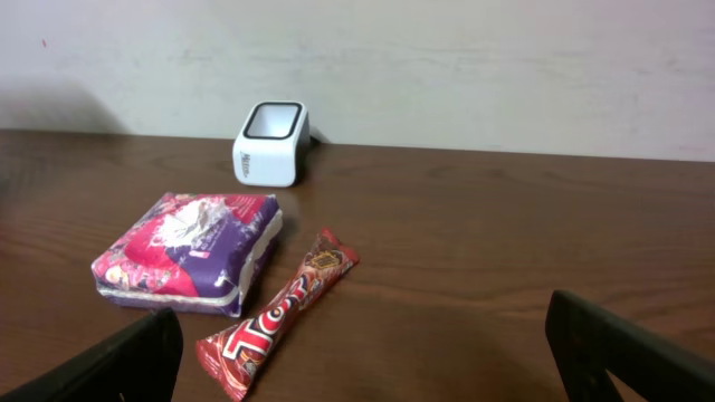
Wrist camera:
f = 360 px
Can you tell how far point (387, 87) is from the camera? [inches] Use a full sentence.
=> From the lens, point (387, 87) is about 21.9 in away.
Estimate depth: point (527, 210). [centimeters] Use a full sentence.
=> From the viewpoint of this photo, point (527, 210) is 43.2 cm away.
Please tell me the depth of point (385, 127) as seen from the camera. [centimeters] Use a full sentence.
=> From the lens, point (385, 127) is about 59.1 cm away.
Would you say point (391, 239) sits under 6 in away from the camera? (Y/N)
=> N
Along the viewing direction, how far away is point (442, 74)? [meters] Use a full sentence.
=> The z-distance from the camera to point (442, 74) is 0.530 m.
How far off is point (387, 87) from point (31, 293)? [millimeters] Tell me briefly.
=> Straight-line distance, point (31, 293) to point (387, 87): 490 mm.
